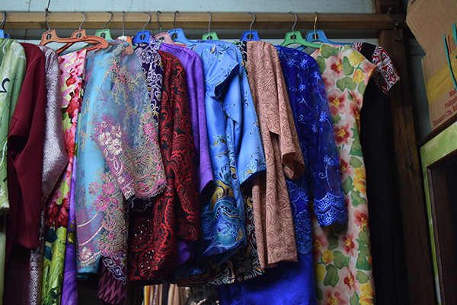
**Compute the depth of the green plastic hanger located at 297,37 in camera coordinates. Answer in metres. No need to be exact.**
3.3 meters or so.

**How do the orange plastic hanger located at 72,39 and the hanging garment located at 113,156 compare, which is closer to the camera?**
The hanging garment is in front.

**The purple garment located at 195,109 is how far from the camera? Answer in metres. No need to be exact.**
Maybe 2.9 meters.

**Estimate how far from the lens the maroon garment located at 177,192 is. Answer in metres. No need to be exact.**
About 2.7 meters.

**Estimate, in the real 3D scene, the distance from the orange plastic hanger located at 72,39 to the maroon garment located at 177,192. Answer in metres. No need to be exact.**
About 0.9 meters apart.

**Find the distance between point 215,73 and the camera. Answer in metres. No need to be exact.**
3.0 meters or so.

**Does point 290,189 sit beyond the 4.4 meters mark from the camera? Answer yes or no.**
No

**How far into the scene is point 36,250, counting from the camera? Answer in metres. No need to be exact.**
Maybe 2.6 meters.

